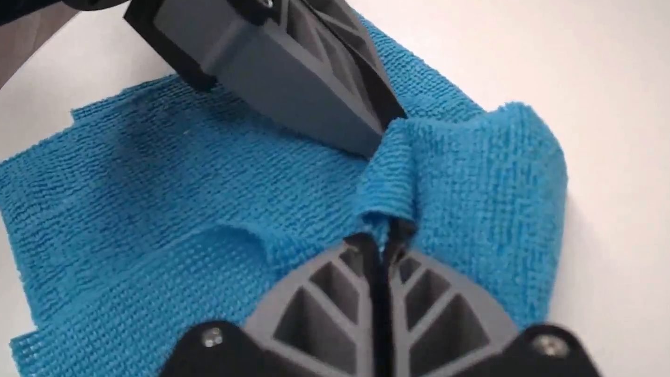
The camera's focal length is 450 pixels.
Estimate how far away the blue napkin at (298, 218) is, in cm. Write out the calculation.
Physical span ≈ 13.9 cm
Edges: (33, 320), (544, 124)
Apparent span = sqrt((544 - 33)^2 + (320 - 124)^2) = 547 px
Depth = focal length * physical span / apparent span = 450 * 13.9 / 547 = 11.4 cm
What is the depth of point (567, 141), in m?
0.172
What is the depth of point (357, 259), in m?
0.101
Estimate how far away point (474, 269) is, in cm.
10.5
